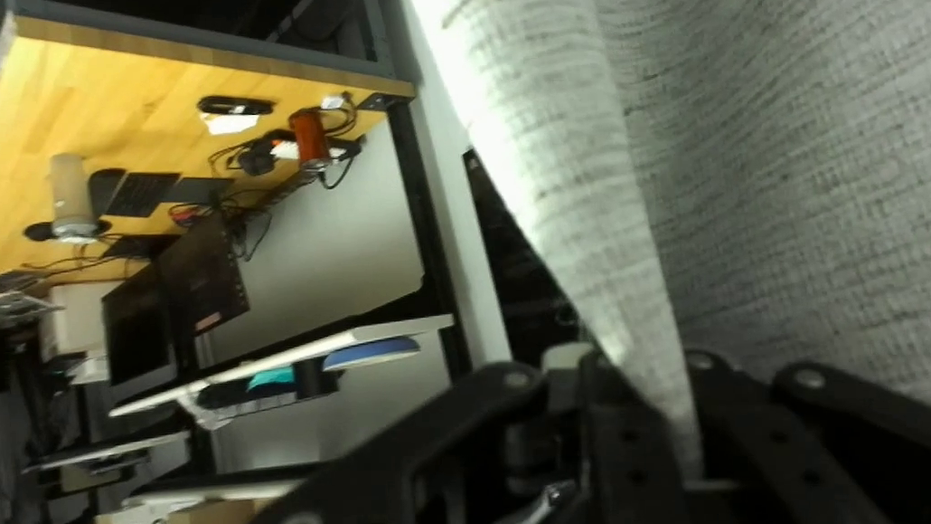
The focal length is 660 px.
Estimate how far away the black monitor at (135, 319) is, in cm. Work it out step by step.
Real size ~ 41.3 cm
Endpoints: (130, 277), (143, 374)
Apparent size = sqrt((143 - 130)**2 + (374 - 277)**2) = 98 px
Depth = focal length * real size / apparent size = 660 * 41.3 / 98 = 278.1 cm
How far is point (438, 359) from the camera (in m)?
1.913
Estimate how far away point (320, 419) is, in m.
2.331
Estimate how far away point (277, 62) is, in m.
1.600
